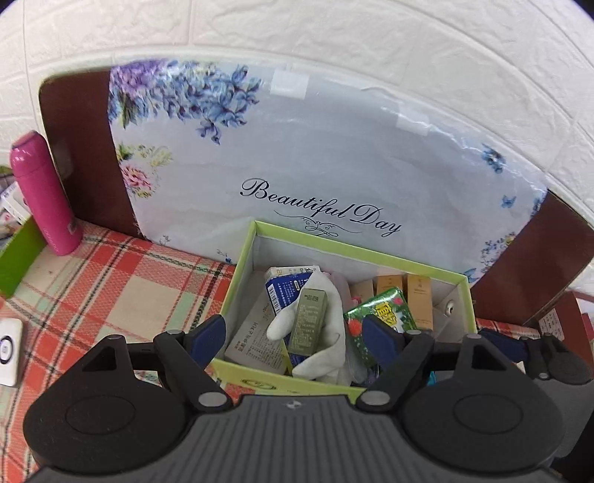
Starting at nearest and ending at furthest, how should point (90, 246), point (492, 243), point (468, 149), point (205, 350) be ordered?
point (205, 350) < point (468, 149) < point (492, 243) < point (90, 246)

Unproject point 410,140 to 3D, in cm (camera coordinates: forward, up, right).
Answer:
(20.3, 9.3, 9.9)

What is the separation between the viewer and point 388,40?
0.160m

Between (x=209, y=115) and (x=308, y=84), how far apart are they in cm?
8.9

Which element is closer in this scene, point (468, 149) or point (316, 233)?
point (468, 149)

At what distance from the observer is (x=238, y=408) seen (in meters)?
0.057

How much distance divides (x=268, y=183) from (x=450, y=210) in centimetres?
18.4

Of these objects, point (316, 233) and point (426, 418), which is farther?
point (316, 233)

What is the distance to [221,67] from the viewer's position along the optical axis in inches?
7.36

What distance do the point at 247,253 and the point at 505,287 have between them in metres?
0.361

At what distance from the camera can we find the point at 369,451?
0.043 metres

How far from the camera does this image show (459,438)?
1.62 inches

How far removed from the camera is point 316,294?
0.241 m

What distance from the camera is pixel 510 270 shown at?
288mm

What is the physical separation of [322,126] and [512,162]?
191 millimetres

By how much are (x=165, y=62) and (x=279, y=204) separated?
0.608ft

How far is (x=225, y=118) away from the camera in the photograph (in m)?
0.214

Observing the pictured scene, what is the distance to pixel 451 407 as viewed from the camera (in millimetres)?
51

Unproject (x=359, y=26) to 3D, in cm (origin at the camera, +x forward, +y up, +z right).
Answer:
(15.6, 17.4, 5.2)

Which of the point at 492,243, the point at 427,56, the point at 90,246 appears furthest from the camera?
the point at 90,246

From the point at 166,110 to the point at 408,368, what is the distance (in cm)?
26.3

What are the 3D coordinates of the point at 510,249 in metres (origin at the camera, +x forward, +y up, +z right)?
(0.263, 0.003, 0.269)

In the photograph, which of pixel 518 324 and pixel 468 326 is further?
pixel 518 324
